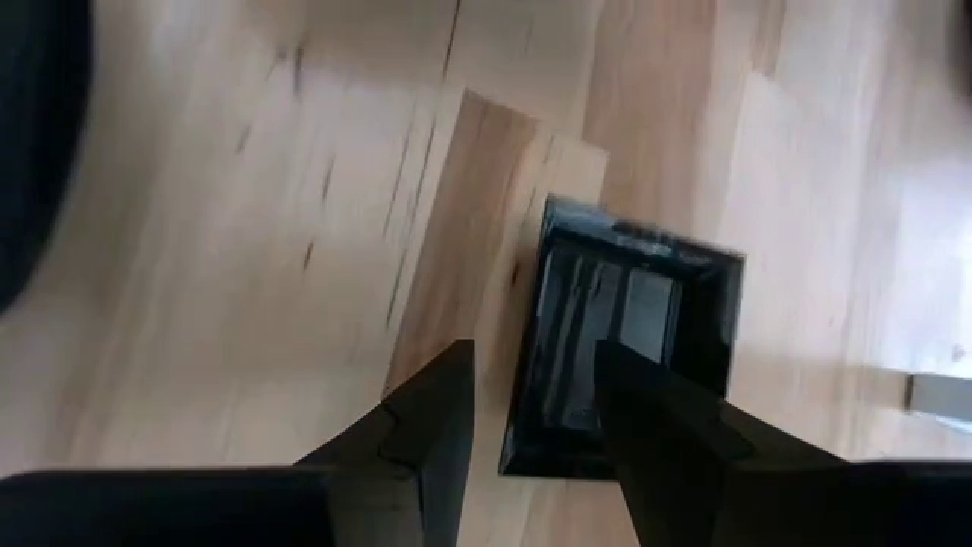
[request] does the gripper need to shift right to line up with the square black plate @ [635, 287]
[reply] Yes
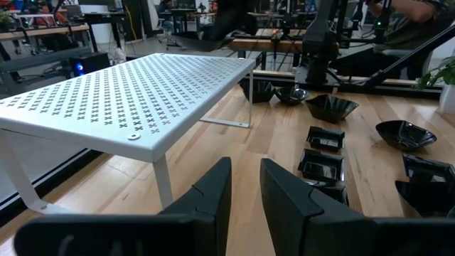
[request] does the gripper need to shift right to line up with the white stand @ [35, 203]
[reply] No
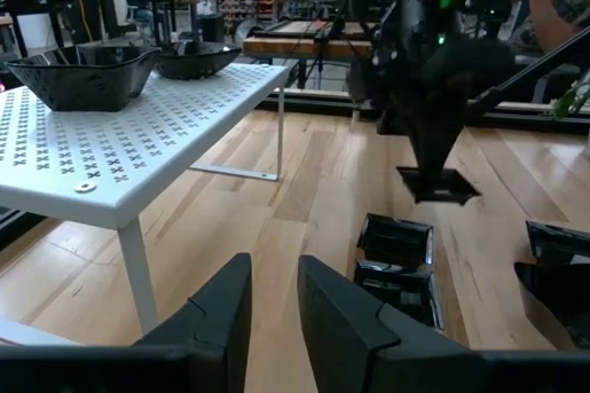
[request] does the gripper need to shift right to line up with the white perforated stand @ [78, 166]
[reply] No
